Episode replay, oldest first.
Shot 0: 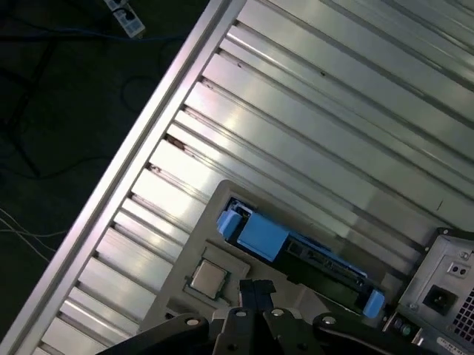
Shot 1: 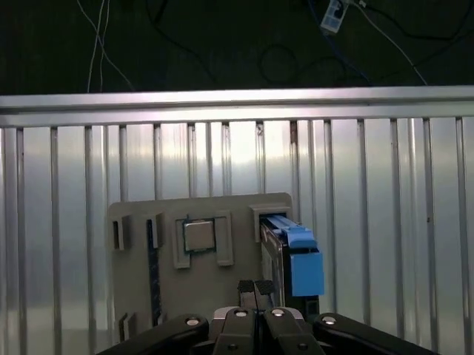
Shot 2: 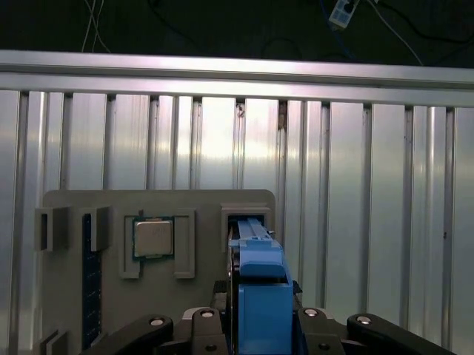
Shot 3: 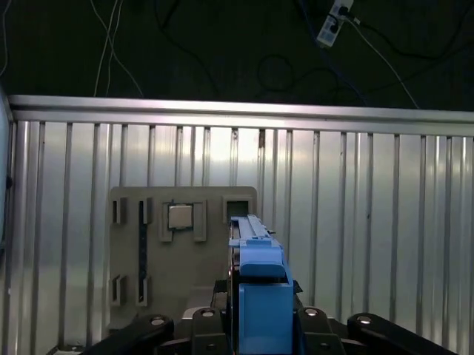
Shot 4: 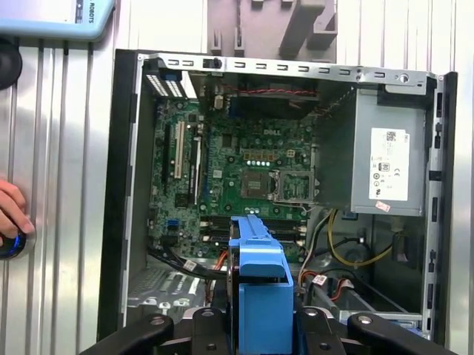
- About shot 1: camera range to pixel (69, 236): 33.8 centimetres
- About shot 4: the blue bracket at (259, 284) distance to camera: 11.6 centimetres
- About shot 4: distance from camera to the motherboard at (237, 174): 45.6 centimetres
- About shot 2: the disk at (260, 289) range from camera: 11.4 centimetres
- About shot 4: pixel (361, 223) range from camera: 46.7 centimetres
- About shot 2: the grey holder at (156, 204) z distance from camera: 26.1 centimetres
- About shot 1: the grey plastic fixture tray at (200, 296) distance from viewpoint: 33.0 centimetres
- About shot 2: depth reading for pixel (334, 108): 27.6 centimetres
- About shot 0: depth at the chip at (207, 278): 32.3 centimetres
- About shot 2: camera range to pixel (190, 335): 10.2 centimetres
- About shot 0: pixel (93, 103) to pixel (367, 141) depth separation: 81.5 centimetres
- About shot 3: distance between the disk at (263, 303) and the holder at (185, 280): 32.4 centimetres
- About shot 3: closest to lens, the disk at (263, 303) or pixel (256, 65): the disk at (263, 303)
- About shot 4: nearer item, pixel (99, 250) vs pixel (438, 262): pixel (438, 262)
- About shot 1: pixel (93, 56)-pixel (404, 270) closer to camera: pixel (404, 270)
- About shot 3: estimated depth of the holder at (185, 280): 41.4 centimetres
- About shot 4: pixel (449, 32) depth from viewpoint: 48.8 centimetres
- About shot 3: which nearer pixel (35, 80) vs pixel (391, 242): pixel (391, 242)
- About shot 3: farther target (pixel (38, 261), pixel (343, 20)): pixel (343, 20)
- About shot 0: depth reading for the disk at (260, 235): 18.3 centimetres
